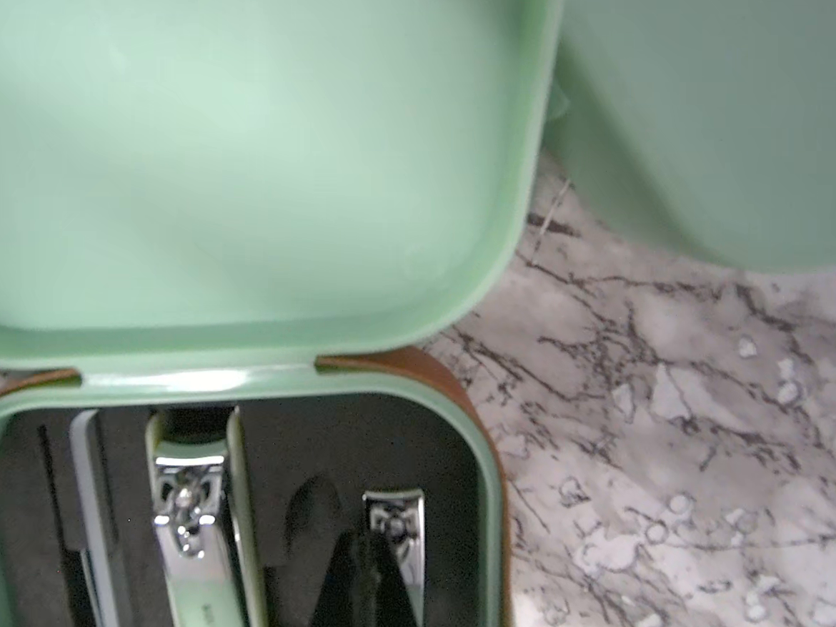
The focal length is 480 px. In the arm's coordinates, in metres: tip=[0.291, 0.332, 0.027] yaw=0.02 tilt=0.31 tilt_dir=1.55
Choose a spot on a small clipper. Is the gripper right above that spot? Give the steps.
Small clipper: pixel (397, 529)
Going straight down, the gripper lands at: (368, 515)
Offset right in the image ≈ 0.006 m
Offset up in the image ≈ 0.006 m, ignoring height (the point only appears below the landing spot because of the viewpoint)
Image right, in the arm's axes = (cos(yaw), sin(yaw)) = (cos(0.02), sin(0.02)) = (1.000, 0.020)
Image up, in the arm's axes = (-sin(yaw), cos(yaw)) = (-0.020, 1.000)
Move = offset right * image right + offset up * image up = 0.006 * (1.000, 0.020) + 0.006 * (-0.020, 1.000) = (0.006, 0.006) m
New position = tip + move = (0.291, 0.332) + (0.006, 0.006) = (0.297, 0.338) m
Distance to move = sqrt(0.006^2 + 0.006^2) = 0.008 m
Lined up (within 0.02 m)? 0.008 < 0.02, so yes
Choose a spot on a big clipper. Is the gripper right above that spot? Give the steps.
Big clipper: pixel (208, 590)
Going straight down, the gripper lands at: (368, 515)
Offset right in the image ≈ -0.032 m
Offset up in the image ≈ -0.005 m
Image right, in the arm's axes = (cos(yaw), sin(yaw)) = (cos(0.02), sin(0.02)) = (1.000, 0.020)
Image up, in the arm's axes = (-sin(yaw), cos(yaw)) = (-0.020, 1.000)
Move = offset right * image right + offset up * image up = -0.032 * (1.000, 0.020) + (-0.005) * (-0.020, 1.000) = (-0.032, -0.006) m
New position = tip + move = (0.291, 0.332) + (-0.032, -0.006) = (0.259, 0.326) m
Distance to move = sqrt((-0.032)^2 + (-0.006)^2) = 0.033 m
Lined up (within 0.02 m)? 0.033 >= 0.02, so no
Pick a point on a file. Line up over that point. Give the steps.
File: pixel (97, 545)
Going straight down, the gripper lands at: (368, 515)
Offset right in the image ≈ -0.054 m
Offset up in the image ≈ 0.003 m
Image right, in the arm's axes = (cos(yaw), sin(yaw)) = (cos(0.02), sin(0.02)) = (1.000, 0.020)
Image up, in the arm's axes = (-sin(yaw), cos(yaw)) = (-0.020, 1.000)
Move = offset right * image right + offset up * image up = -0.054 * (1.000, 0.020) + 0.003 * (-0.020, 1.000) = (-0.054, 0.002) m
New position = tip + move = (0.291, 0.332) + (-0.054, 0.002) = (0.237, 0.334) m
Distance to move = sqrt((-0.054)^2 + 0.002^2) = 0.054 m
Lined up before moving (within 0.02 m)? 0.054 >= 0.02, so no
